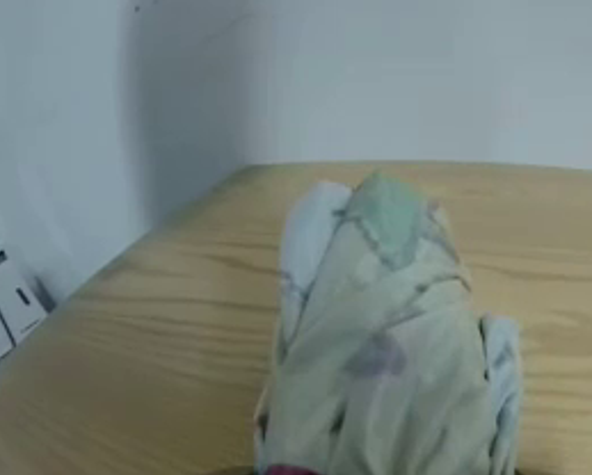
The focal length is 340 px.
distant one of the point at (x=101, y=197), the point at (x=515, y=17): the point at (x=101, y=197)
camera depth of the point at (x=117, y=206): 682 millimeters
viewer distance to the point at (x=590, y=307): 138 millimeters
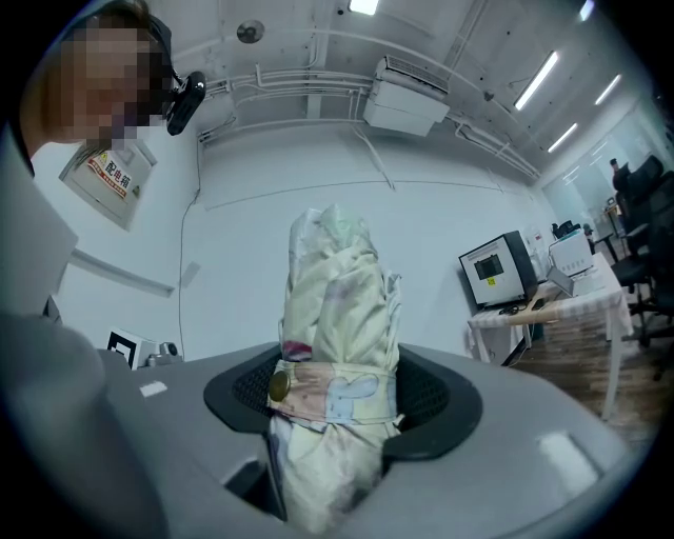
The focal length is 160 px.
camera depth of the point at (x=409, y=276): 1104 millimeters
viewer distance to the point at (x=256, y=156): 1273 millimeters
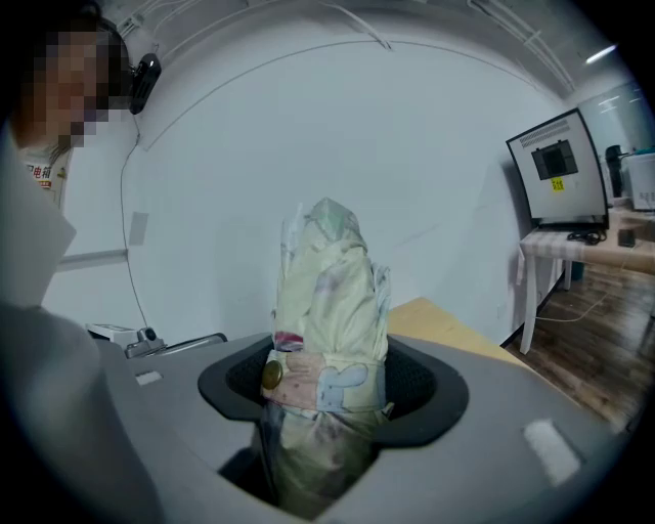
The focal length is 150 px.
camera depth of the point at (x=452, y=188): 522 millimeters
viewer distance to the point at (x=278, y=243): 584 millimeters
